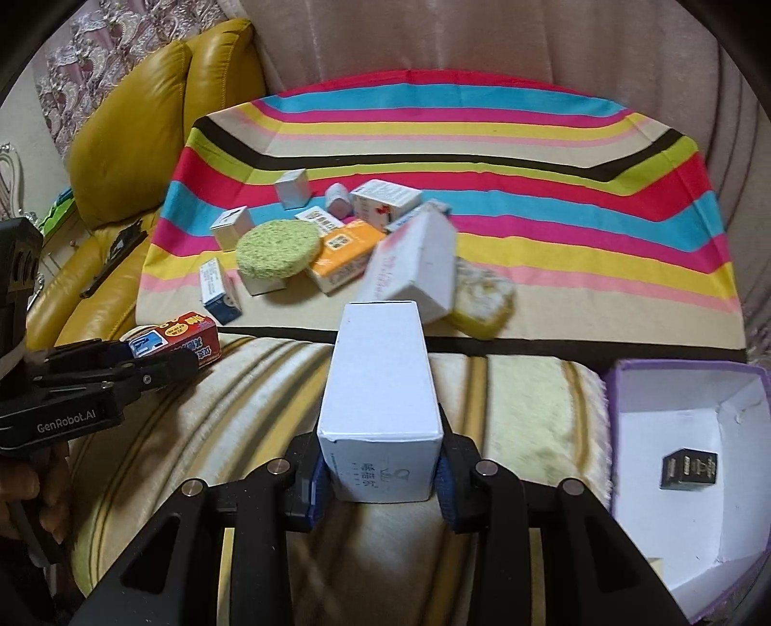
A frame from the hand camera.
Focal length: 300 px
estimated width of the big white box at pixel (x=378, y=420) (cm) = 4
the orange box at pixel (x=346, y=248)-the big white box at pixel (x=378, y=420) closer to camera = big white box
